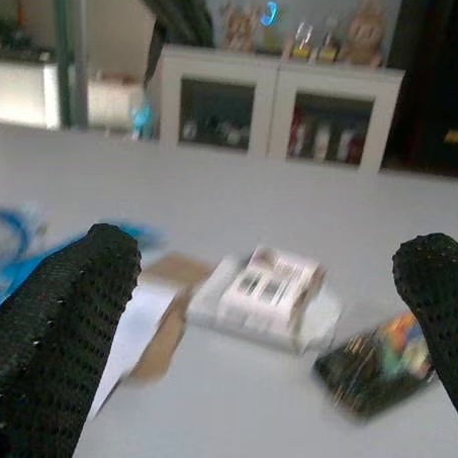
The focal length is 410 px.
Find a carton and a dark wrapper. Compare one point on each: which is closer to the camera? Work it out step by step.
Carton: at (266, 287), depth ≈ 33.4 cm
Dark wrapper: at (377, 362), depth ≈ 26.8 cm
Comparison: 26.8 < 33.4
Answer: dark wrapper
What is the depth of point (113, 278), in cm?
8.8
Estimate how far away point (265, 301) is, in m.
0.316
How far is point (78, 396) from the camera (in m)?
0.072
